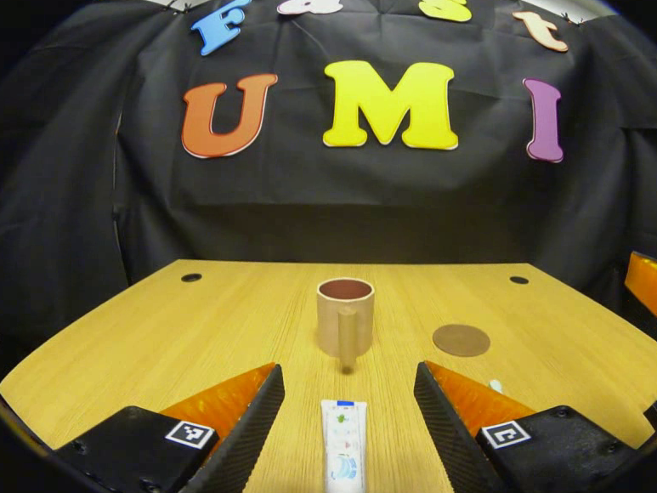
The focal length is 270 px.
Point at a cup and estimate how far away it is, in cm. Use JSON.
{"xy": [345, 315], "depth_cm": 28.7}
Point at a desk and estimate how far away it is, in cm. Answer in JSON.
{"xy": [195, 330], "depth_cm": 35.3}
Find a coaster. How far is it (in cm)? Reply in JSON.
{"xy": [460, 340], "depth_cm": 35.4}
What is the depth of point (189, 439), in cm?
5.6
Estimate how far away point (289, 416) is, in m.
0.221
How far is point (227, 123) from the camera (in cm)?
56.7
